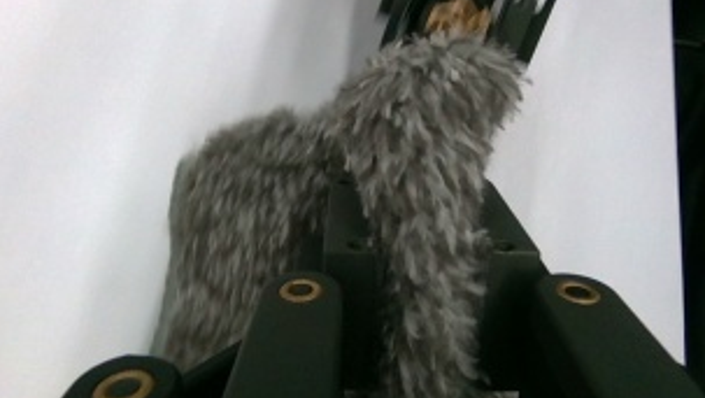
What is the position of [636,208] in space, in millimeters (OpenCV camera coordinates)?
(108, 3, 189)

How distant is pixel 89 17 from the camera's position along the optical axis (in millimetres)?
204

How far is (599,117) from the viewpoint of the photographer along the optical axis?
198mm

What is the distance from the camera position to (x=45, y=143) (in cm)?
19.2

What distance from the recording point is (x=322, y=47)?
8.00 inches

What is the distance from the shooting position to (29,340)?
0.576 feet

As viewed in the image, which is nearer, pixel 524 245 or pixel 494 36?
pixel 524 245

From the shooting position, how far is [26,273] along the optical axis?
18.1cm

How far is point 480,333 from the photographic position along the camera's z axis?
80mm

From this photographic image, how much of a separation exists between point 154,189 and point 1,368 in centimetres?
7.7

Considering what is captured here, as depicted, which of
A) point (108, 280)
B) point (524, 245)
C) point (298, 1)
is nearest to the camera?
point (524, 245)

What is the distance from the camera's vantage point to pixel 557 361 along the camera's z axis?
65mm

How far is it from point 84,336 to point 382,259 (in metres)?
0.139

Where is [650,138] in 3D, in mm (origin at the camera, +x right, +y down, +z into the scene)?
(118, -24, 196)

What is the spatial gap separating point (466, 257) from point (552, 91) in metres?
0.145

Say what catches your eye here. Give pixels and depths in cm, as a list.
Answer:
- grey furry cloth (417, 166): 8.4 cm

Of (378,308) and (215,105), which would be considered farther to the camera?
(215,105)

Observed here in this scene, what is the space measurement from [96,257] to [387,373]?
13.9cm
